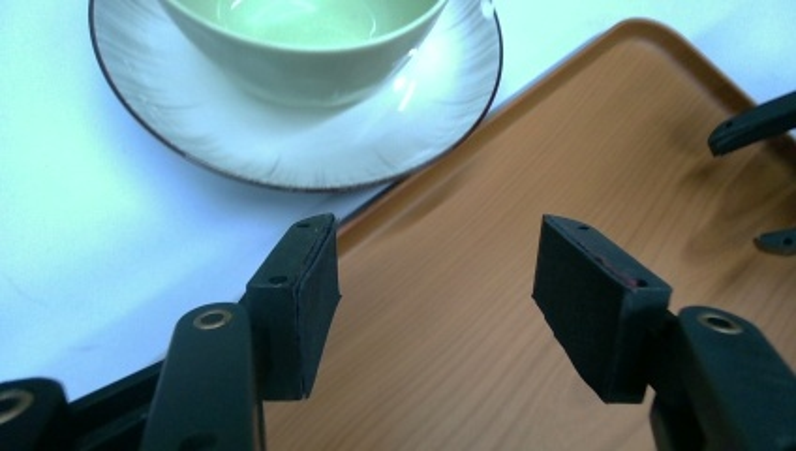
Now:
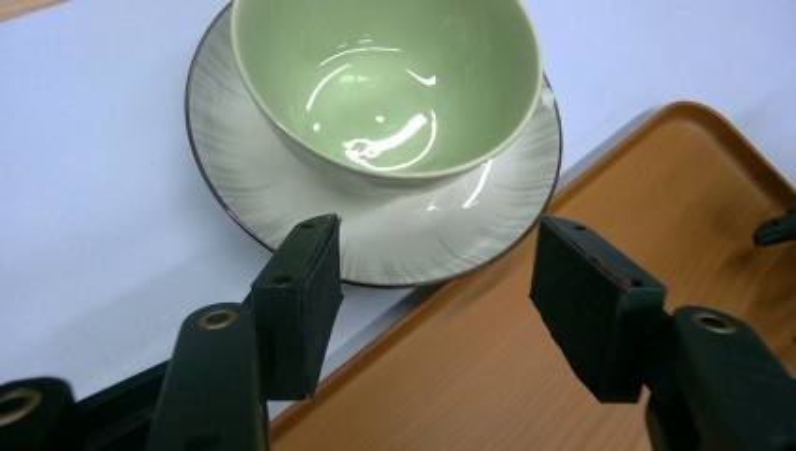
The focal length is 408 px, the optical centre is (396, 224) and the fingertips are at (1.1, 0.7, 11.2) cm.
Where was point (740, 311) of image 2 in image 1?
[702, 223]
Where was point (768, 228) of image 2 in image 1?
[722, 131]
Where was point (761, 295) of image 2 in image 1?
[724, 207]
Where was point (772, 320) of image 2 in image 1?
[736, 231]
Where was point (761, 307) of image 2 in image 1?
[724, 218]
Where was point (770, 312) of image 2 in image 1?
[734, 223]
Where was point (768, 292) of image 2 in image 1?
[731, 203]
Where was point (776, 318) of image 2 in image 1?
[740, 229]
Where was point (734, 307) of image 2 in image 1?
[698, 217]
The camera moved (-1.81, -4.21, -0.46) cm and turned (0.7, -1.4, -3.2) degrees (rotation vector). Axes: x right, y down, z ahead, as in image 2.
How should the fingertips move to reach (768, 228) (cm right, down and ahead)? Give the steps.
Match in image 1: (722, 131)
Lens distortion: small
Corrected for the turn = (722, 131) rotated by (-0.7, 1.4, 3.2) degrees = (742, 153)
Shift in y = 153 − 228 = -75 px
Pixels from centre = 153 − 224 = -71 px
Depth = (focal length × move down − pixels from centre × move ahead) ÷ shift = (408 × (-4.21) − (-71) × (-0.46)) ÷ (-75) = (-1717.68 − 32.66) ÷ (-75) = -1750.34 ÷ (-75) = 23.3 cm
Right of the camera ≈ 21.5 cm
Down from the camera ≈ 0.2 cm
Offset = (right, down, depth) − fingertips = (21.5, 0.2, 23.3) − (1.1, 0.7, 11.2) = (20.4, -0.5, 12.1) cm
Between the fingers? no
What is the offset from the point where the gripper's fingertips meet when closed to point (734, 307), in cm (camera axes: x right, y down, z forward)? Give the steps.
Match in image 1: (698, 217)
Lens distortion: small
Corrected for the turn = (698, 217) rotated by (-0.7, 1.4, 3.2) degrees = (714, 239)
Shift in y = 239 − 307 = -68 px
Pixels from centre = 239 − 224 = 15 px
Depth = (focal length × move down − pixels from centre × move ahead) ÷ shift = (408 × (-4.21) − 15 × (-0.46)) ÷ (-68) = (-1717.68 − (-6.9)) ÷ (-68) = -1710.78 ÷ (-68) = 25.2 cm
Right of the camera ≈ 21.2 cm
Down from the camera ≈ 5.1 cm
Offset = (right, down, depth) − fingertips = (21.2, 5.1, 25.2) − (1.1, 0.7, 11.2) = (20.1, 4.4, 14.0) cm
Between the fingers? no
